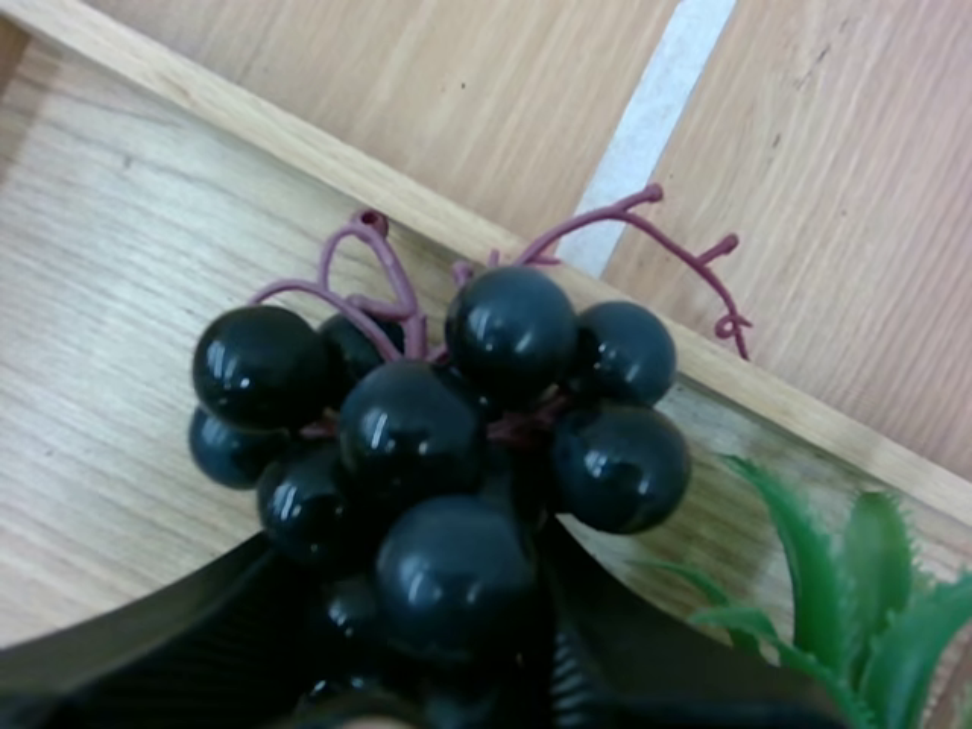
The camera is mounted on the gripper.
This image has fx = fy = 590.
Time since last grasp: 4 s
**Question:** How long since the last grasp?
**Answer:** 4 seconds

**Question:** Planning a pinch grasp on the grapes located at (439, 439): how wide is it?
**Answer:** Looks like 0.019 m.

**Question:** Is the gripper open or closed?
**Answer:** Closed around the dark bunch

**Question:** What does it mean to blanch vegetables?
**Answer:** Boil briefly, then chill in ice water

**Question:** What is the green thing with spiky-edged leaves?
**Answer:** A plant, possibly artificial

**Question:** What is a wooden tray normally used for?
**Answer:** It is used for holding or carrying things.

